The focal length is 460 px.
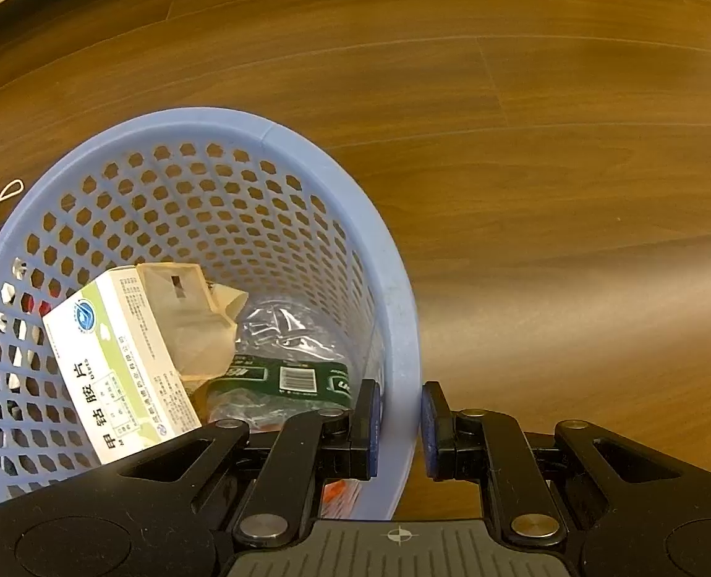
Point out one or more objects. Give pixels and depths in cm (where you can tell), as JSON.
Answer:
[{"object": "crushed bottle", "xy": [282, 367]}, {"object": "medicine box", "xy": [122, 360], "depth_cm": 21.6}]

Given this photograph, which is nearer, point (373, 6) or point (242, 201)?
point (242, 201)

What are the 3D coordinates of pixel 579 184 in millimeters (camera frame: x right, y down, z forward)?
(217, -102, 406)

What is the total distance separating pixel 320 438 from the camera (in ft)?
0.299

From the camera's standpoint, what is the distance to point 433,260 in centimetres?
39.5

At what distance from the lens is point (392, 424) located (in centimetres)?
13.3

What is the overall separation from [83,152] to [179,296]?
90 millimetres

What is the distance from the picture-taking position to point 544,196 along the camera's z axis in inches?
15.94

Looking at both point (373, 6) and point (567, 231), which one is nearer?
point (567, 231)

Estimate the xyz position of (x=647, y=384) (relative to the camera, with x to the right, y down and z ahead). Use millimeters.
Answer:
(255, 86, 344)

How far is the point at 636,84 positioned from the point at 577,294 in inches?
11.69

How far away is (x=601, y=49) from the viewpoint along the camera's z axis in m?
0.461

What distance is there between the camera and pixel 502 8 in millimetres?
490

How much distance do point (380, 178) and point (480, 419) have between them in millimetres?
354

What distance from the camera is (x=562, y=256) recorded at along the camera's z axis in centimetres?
38.6

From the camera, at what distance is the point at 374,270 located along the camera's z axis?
14.7 centimetres

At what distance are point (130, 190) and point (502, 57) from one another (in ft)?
1.426
